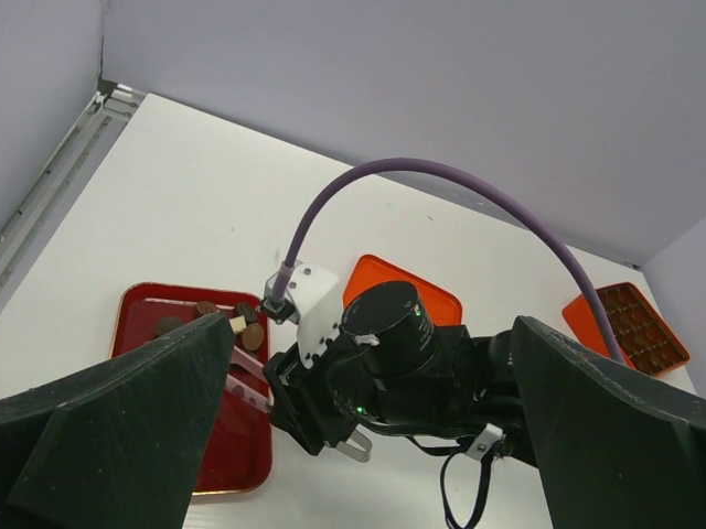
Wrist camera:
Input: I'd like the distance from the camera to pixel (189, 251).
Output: roughly 66 centimetres
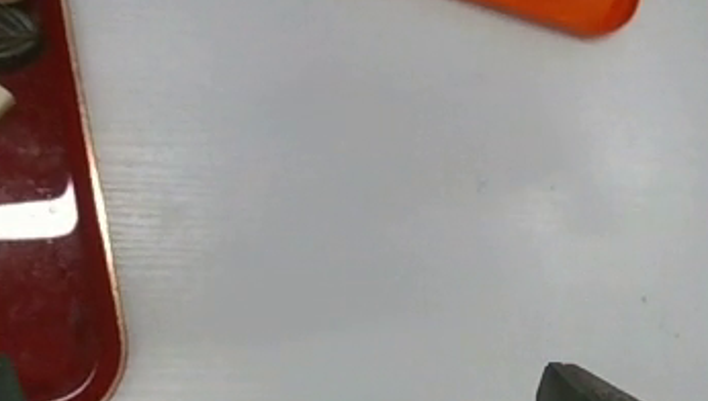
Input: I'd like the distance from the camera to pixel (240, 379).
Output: roughly 35 centimetres
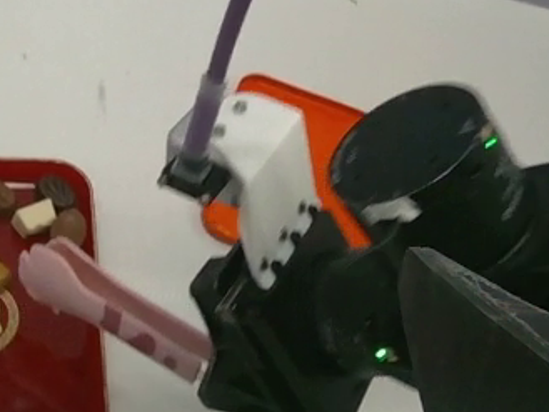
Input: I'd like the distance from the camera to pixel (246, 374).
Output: roughly 34 centimetres
